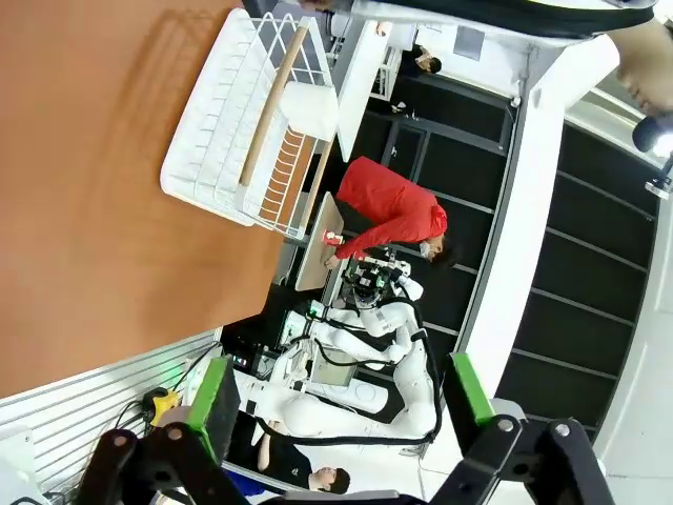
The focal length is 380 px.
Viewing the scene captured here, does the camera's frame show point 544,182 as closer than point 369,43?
No

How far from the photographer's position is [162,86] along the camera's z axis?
406 millimetres

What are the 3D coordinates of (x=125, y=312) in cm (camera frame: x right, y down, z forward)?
(-29.7, 7.7, 47.8)

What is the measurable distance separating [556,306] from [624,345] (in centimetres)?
136.5

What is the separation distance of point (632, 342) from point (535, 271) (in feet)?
6.60

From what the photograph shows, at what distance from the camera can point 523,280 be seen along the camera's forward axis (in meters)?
4.50

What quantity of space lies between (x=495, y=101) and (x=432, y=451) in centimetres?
483.9

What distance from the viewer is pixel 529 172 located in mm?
4444

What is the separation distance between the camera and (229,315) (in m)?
0.93

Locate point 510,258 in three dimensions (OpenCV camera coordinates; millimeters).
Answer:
(2226, 1, 4527)

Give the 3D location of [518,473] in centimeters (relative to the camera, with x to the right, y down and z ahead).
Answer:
(5.6, 6.6, 9.5)

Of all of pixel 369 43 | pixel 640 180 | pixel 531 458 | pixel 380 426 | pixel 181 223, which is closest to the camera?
pixel 531 458

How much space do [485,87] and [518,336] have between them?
11.066ft

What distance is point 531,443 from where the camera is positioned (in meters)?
0.09

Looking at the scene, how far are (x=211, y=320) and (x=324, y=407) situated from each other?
413mm

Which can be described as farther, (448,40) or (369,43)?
(448,40)

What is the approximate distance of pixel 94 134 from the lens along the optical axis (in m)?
0.32

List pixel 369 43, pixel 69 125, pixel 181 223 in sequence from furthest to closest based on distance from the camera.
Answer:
pixel 369 43 > pixel 181 223 > pixel 69 125

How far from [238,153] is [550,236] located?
15.832 ft

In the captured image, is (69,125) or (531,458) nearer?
(531,458)

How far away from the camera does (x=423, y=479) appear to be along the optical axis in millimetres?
4129

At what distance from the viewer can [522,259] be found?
4.50 metres

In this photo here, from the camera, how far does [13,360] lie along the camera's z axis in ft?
0.90
